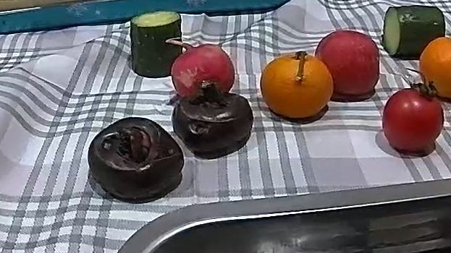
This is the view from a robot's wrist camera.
Input: If the red apple-like fruit @ (x=347, y=63) were shoved to the left across the picture, would it head toward the edge or the middle?
a. the edge
b. the middle
Output: b
Input: Sorting detections by x descending, would the red apple-like fruit @ (x=347, y=63) come after or before an object sitting exactly at the image centre?
a. before
b. after
Output: a
Input: If I pad the canvas so the orange @ (x=295, y=84) ends up centred, which side needs no padding, right or left?
a. right
b. left
Output: b
